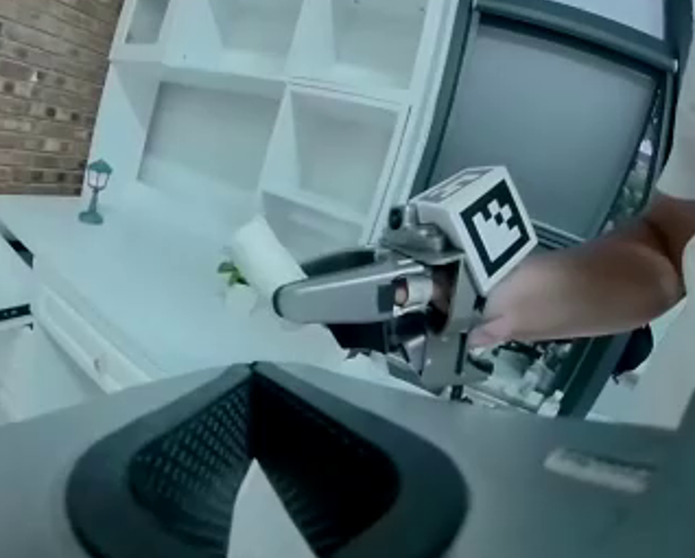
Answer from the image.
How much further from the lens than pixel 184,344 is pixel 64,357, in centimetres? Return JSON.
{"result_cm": 16.8}

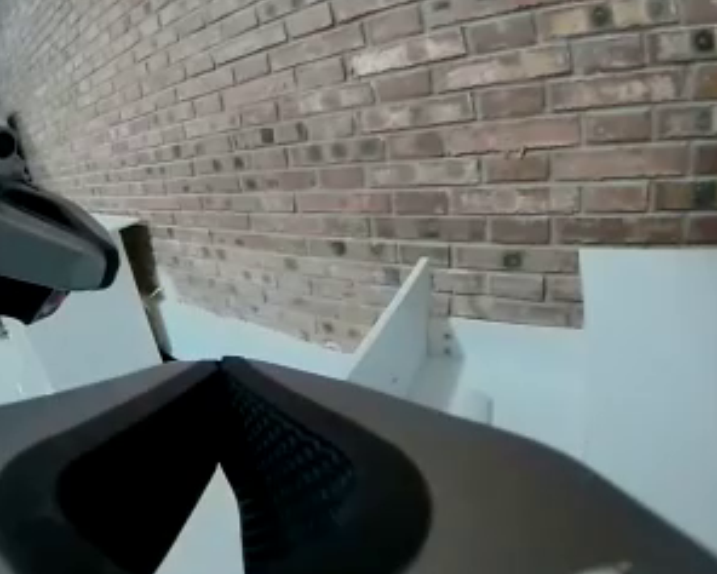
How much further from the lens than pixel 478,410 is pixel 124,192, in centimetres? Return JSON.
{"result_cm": 61.9}

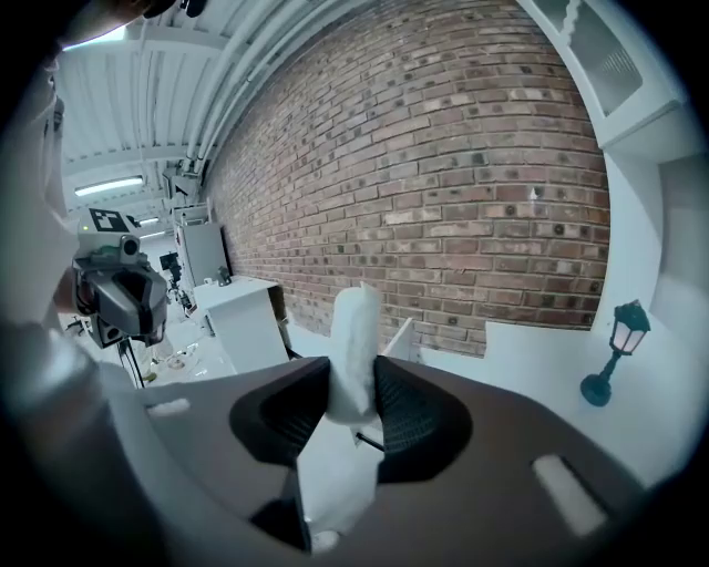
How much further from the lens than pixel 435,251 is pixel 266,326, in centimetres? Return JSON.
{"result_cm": 64.5}

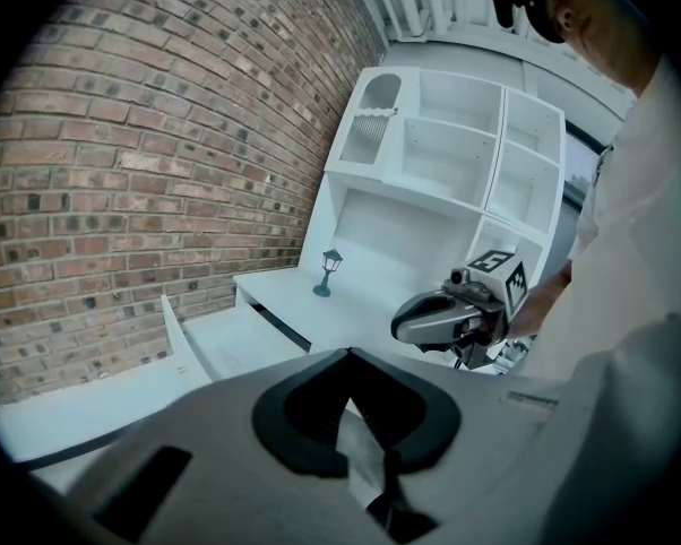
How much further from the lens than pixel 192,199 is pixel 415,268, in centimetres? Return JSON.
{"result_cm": 43.8}

